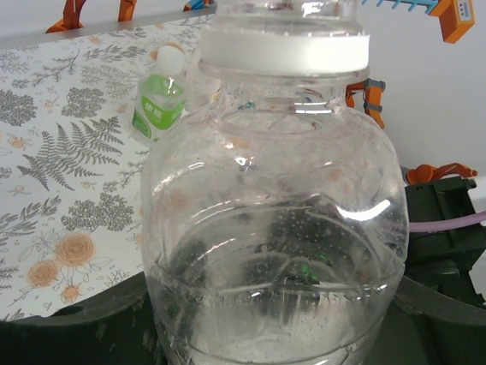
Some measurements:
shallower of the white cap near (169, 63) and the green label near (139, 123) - the white cap
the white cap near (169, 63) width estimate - 33 mm
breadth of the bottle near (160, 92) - 61 mm
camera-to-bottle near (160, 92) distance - 438 mm
